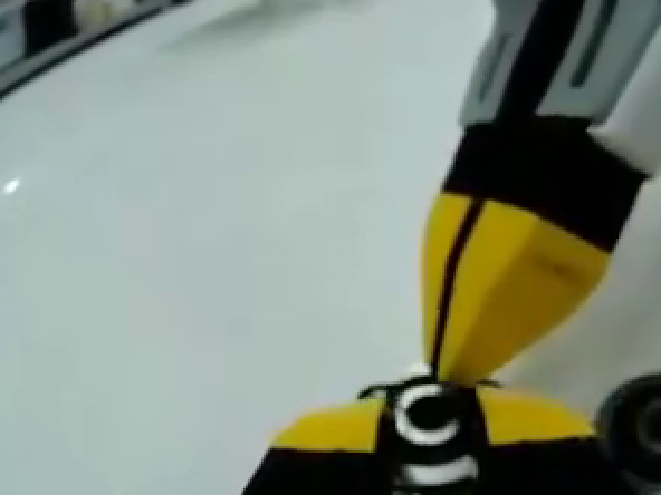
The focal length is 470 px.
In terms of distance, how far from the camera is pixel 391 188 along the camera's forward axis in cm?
24.7

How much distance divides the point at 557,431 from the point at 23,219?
1.278 feet

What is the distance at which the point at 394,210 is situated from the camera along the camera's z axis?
232 millimetres

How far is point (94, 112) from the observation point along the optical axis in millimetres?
513

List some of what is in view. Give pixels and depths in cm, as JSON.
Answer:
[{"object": "wheel", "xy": [434, 435], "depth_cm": 11.7}]

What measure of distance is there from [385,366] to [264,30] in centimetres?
59.9

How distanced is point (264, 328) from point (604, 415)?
130 mm

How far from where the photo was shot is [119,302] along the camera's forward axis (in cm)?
22.6

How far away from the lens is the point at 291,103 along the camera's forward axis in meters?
0.373

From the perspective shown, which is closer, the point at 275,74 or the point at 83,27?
the point at 275,74

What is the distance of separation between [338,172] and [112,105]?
38.1 cm

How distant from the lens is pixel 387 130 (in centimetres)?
30.1

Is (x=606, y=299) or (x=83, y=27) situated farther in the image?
(x=83, y=27)

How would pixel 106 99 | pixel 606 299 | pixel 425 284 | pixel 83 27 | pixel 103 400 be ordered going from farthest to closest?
pixel 83 27 > pixel 106 99 > pixel 103 400 > pixel 606 299 > pixel 425 284

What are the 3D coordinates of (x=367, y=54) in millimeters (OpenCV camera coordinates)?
(32, -188, 438)

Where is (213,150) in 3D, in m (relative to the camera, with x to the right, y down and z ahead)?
(-0.087, -0.068, 0.337)

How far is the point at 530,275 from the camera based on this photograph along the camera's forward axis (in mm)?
93

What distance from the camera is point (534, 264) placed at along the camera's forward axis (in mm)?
92
